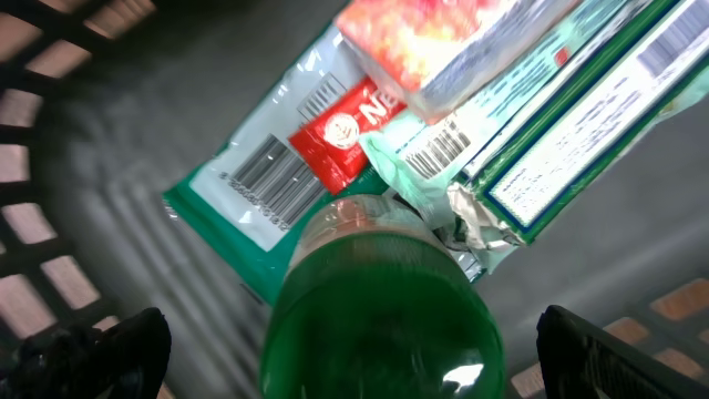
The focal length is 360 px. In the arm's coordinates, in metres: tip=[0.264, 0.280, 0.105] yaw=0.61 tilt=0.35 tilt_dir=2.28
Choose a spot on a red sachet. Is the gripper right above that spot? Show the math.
Red sachet: pixel (366, 109)
Going straight down, the gripper lands at: (351, 327)
Gap right in the picture ≈ 0.003 m
Gap up in the picture ≈ 0.065 m
Picture right, in the arm's axes = (cos(yaw), sin(yaw)) = (cos(0.61), sin(0.61)) = (0.820, 0.573)
Picture up, in the arm's axes = (-sin(yaw), cos(yaw)) = (-0.573, 0.820)
Move = gap right × picture right + gap up × picture up = 0.003 × (0.820, 0.573) + 0.065 × (-0.573, 0.820) = (-0.035, 0.055) m
Target = tip + move = (0.264, 0.280) + (-0.035, 0.055) = (0.229, 0.335) m
Length of the move = √((-0.035)² + 0.055²) = 0.065 m
Lined up (within 0.02 m)? 0.065 ≥ 0.02, so no
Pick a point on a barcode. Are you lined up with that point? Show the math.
Barcode: pixel (688, 27)
Going straight down, the gripper lands at: (351, 327)
Gap right in the picture ≈ 0.100 m
Gap up in the picture ≈ 0.084 m
Picture right, in the arm's axes = (cos(yaw), sin(yaw)) = (cos(0.61), sin(0.61)) = (0.820, 0.573)
Picture up, in the arm's axes = (-sin(yaw), cos(yaw)) = (-0.573, 0.820)
Move = gap right × picture right + gap up × picture up = 0.100 × (0.820, 0.573) + 0.084 × (-0.573, 0.820) = (0.034, 0.126) m
Target = tip + move = (0.264, 0.280) + (0.034, 0.126) = (0.298, 0.406) m
Length of the move = √(0.034² + 0.126²) = 0.131 m
Lined up (within 0.02 m)? 0.131 ≥ 0.02, so no
